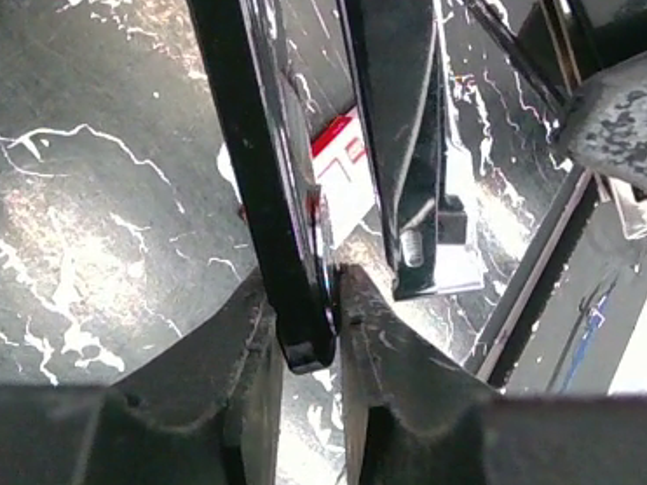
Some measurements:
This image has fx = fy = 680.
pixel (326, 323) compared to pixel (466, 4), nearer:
Pixel (326, 323).
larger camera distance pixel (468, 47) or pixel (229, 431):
Pixel (468, 47).
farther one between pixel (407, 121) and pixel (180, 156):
Pixel (180, 156).
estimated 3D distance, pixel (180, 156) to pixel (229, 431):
20.4 centimeters.
